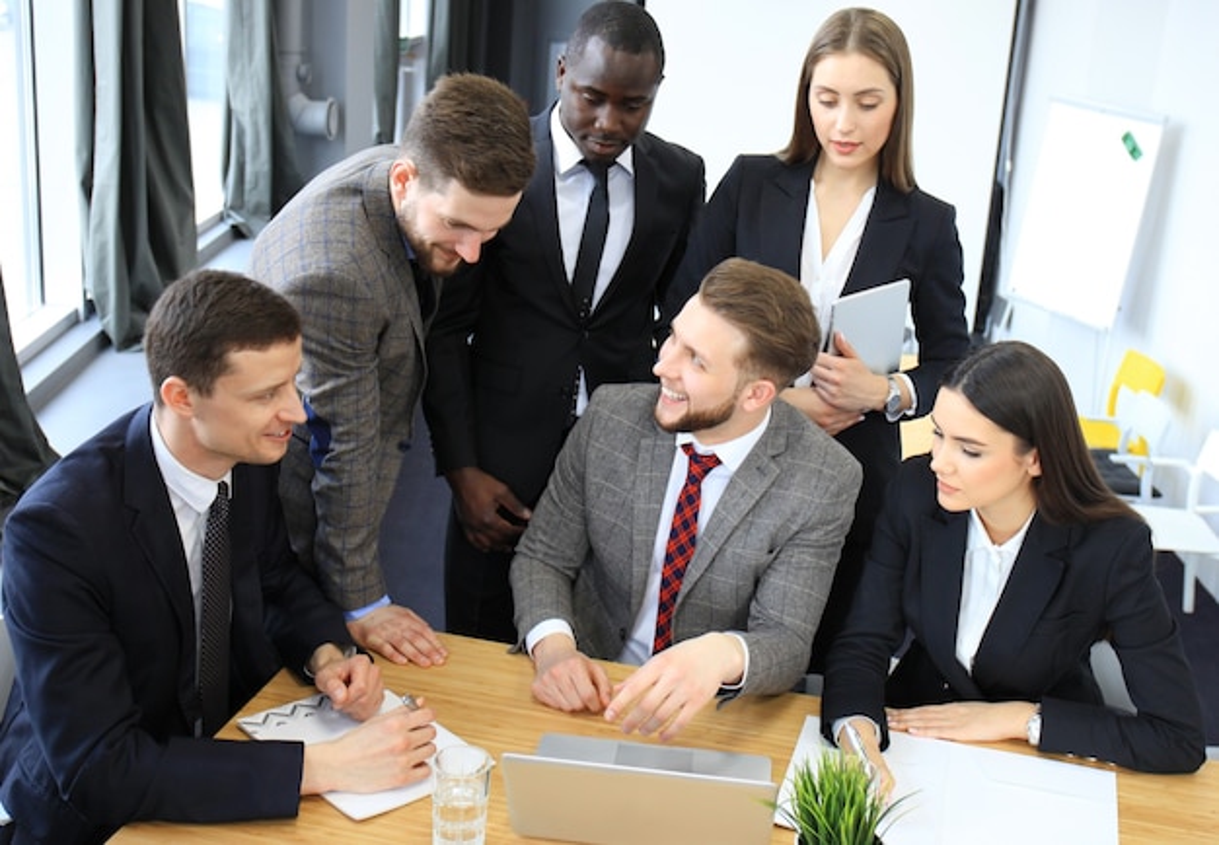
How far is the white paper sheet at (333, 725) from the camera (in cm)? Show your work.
Edges: (237, 723), (464, 743)
Actual span ≈ 36.1 cm
Apparent span = sqrt((464 - 237)^2 + (743 - 723)^2) = 228 px
Focal length ≈ 1390 px
Depth = focal length * actual span / apparent span = 1390 * 36.1 / 228 = 220.1 cm
